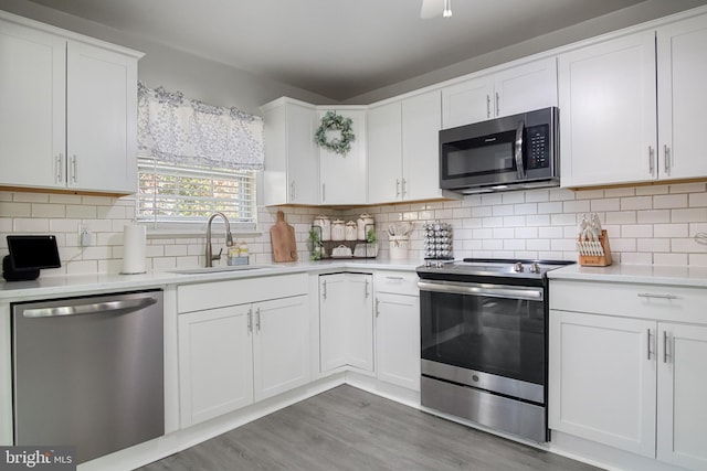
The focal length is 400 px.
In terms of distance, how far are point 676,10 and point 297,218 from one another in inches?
116

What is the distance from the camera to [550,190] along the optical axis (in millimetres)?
2730

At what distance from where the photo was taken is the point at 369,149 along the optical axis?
3428mm

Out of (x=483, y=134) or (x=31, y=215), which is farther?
(x=483, y=134)

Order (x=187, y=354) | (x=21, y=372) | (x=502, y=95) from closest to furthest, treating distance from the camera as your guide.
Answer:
(x=21, y=372) < (x=187, y=354) < (x=502, y=95)

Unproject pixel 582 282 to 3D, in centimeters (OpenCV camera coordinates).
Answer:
(115, 24, 203)

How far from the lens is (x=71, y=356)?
181 cm

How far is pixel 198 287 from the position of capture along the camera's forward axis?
227cm

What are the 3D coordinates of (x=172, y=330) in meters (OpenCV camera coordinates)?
(-0.97, 0.51, 2.17)

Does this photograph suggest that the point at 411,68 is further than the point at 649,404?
Yes

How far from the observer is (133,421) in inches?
78.7

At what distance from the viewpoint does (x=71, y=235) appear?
2.36 m

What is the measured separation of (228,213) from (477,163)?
6.30 ft

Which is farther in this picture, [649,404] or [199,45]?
[199,45]

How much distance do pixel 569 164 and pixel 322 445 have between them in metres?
2.15

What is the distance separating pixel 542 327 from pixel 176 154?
2563 millimetres

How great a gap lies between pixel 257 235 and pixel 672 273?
2.72 metres

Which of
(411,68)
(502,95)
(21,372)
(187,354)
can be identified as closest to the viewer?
(21,372)

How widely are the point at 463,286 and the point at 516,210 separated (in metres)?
0.84

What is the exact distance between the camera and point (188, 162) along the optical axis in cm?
289

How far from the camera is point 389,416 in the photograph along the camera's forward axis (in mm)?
2559

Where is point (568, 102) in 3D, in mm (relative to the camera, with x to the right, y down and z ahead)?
(1276, -794, 2398)

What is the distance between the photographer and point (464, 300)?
242 centimetres
